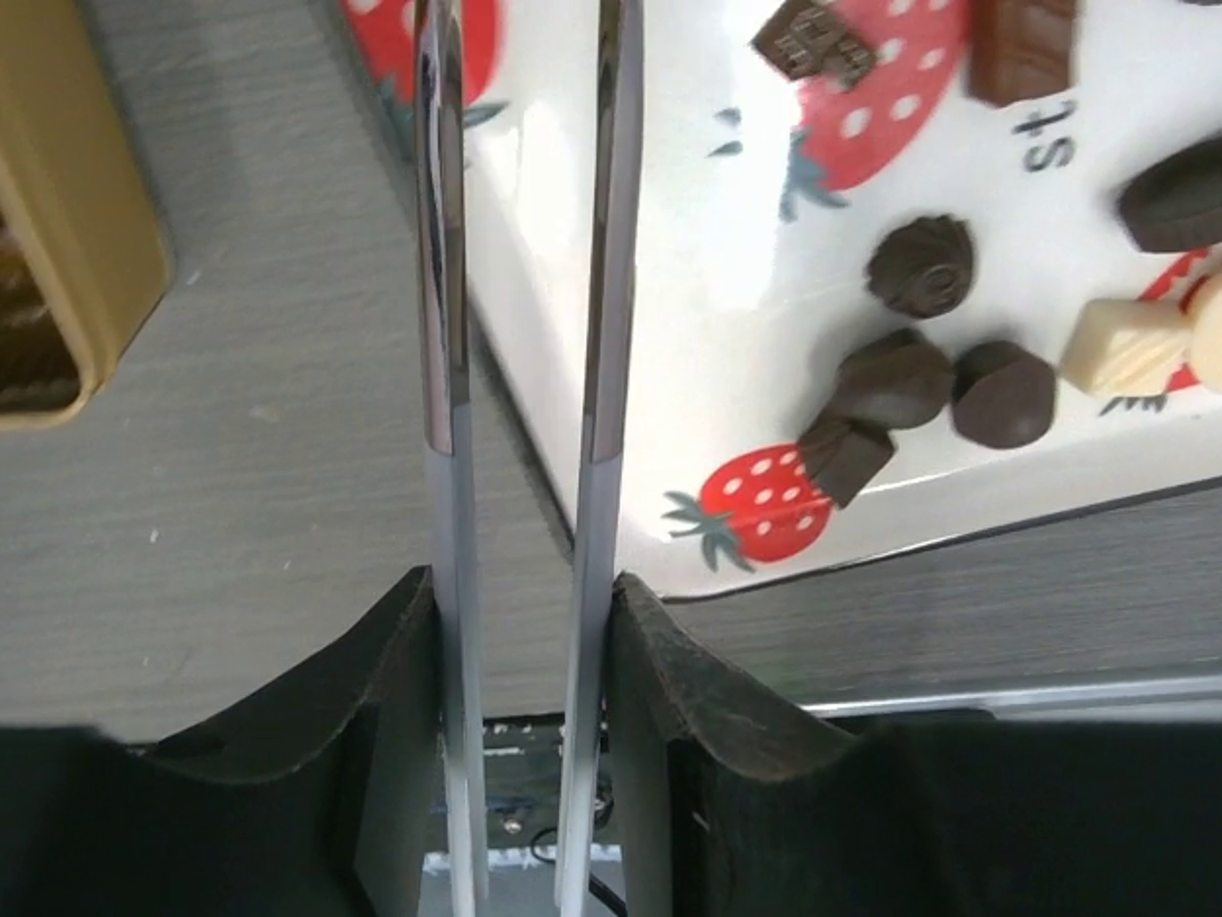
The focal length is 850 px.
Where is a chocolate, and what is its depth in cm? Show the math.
Location: (917, 272)
Opposite edges: (920, 219), (920, 317)
Span in the image = 317 - 219 = 98 px
Physical span ≈ 2.7 cm
Distance from the camera = focal length * physical span / span in the image = 850 * 2.7 / 98 = 23.4 cm
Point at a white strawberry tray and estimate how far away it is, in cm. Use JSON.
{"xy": [792, 174], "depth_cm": 22.6}
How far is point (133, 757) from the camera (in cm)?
3.7
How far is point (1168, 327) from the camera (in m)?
0.239
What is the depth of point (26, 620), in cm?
34.6
